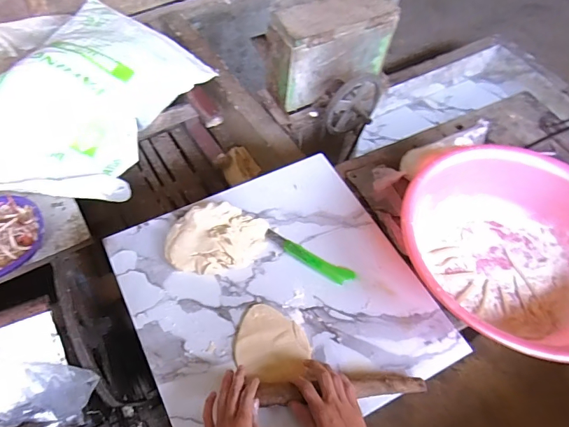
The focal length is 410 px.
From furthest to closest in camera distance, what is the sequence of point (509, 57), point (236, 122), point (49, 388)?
point (509, 57) → point (236, 122) → point (49, 388)

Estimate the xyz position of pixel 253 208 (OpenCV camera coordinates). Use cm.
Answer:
(-6.6, -0.7, 83.4)

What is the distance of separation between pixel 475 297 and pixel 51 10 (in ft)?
5.113

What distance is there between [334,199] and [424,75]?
69.42 inches

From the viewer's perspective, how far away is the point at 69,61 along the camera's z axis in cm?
104.3

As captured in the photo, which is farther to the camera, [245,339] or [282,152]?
[282,152]

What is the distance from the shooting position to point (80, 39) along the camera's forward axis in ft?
3.672

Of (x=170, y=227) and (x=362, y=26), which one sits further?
(x=362, y=26)

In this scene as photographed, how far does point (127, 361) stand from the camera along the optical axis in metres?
0.932

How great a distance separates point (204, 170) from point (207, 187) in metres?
0.086

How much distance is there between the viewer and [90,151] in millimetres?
1075

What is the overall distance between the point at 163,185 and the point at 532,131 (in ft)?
3.461

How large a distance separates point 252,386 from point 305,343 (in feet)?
0.448

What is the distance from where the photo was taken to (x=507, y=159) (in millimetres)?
886

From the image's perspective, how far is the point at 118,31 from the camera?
1.168 m

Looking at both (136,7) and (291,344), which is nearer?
(291,344)

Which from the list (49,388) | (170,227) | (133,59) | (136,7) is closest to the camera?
(49,388)

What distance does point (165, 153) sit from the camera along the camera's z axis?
4.625ft

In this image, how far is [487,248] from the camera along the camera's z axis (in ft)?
2.781

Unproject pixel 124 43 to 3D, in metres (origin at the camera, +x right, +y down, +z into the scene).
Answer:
(-0.440, -0.460, 1.128)

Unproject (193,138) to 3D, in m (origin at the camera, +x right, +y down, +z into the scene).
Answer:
(-0.315, -0.252, 1.404)

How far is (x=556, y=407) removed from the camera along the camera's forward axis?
1528mm

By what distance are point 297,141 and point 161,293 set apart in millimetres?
741
